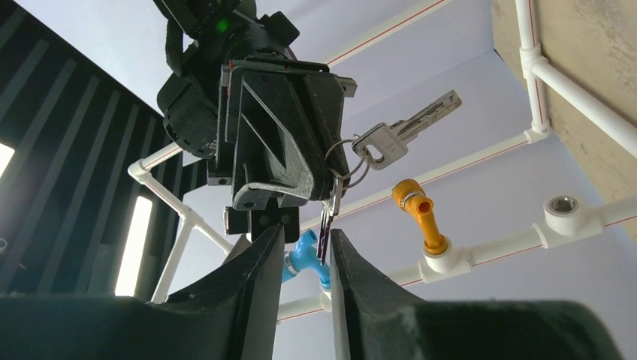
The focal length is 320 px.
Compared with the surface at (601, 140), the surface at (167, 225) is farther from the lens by 187 cm.
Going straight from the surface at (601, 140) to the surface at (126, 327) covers 70 cm.
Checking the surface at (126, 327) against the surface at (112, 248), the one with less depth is the surface at (126, 327).
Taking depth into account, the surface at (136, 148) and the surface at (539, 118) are 263 cm apart.
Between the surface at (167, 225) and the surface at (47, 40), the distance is 150 cm.
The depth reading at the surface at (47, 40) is 221 cm.
